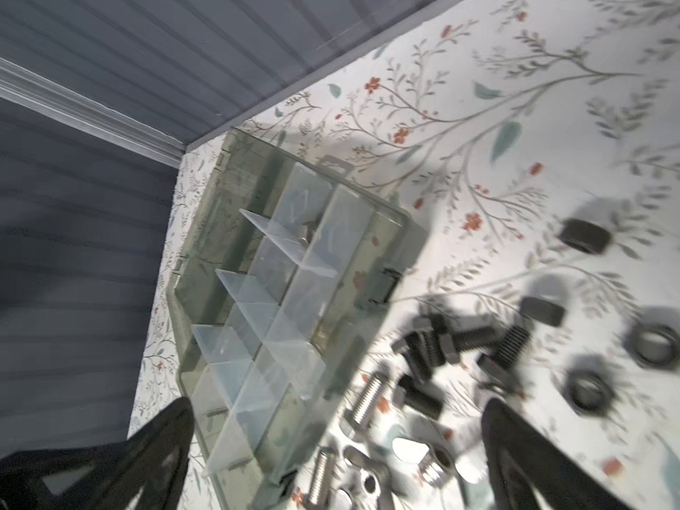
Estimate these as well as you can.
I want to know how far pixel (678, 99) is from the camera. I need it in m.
0.159 m
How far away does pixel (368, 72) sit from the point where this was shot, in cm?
31.4 cm
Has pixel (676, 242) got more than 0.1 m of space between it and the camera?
Yes
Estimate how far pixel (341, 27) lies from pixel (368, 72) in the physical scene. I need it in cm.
8.1 cm
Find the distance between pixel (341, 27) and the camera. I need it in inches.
13.5 in
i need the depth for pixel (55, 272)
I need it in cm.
53.4 cm
